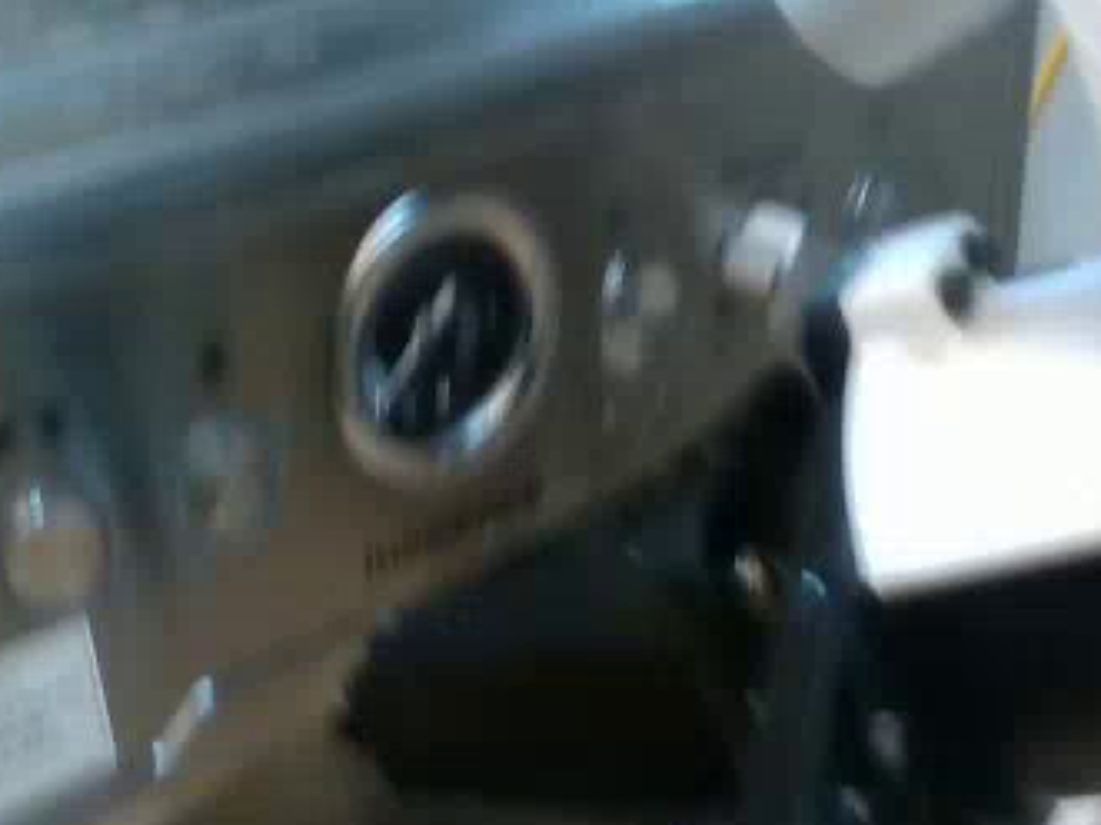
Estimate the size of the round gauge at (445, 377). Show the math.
Actual size ≈ 4.5 cm
Edges: (441, 479), (454, 199)
Apparent size = sqrt((454 - 441)^2 + (479 - 199)^2) = 280 px
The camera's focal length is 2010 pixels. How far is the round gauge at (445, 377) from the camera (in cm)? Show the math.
Distance from the camera = focal length * actual size / apparent size = 2010 * 4.5 / 280 = 32.3 cm
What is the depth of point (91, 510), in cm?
28.8
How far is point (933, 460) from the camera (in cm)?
21.5
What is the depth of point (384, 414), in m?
0.319
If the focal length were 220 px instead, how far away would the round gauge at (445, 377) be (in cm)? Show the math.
Distance from the camera = focal length * actual size / apparent size = 220 * 4.5 / 280 = 3.5 cm
